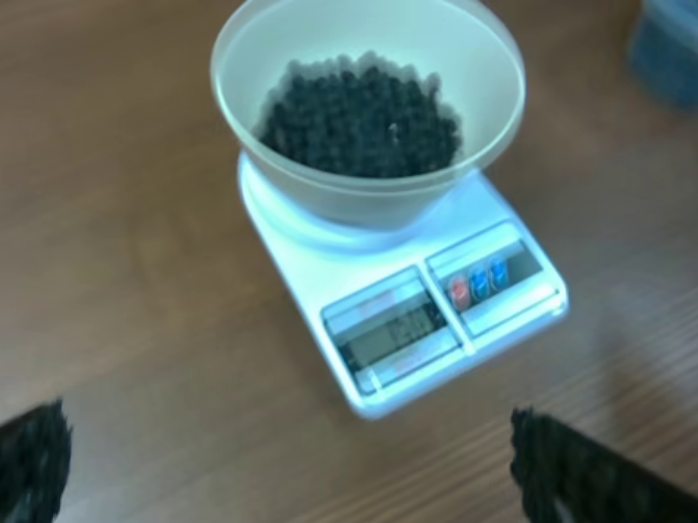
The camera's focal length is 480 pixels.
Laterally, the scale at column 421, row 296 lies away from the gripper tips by 2.7 inches right.
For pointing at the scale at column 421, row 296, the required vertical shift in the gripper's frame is down.
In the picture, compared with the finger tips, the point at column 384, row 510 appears lower.
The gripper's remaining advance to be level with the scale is 6.9 inches.
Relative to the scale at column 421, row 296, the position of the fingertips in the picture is lower.
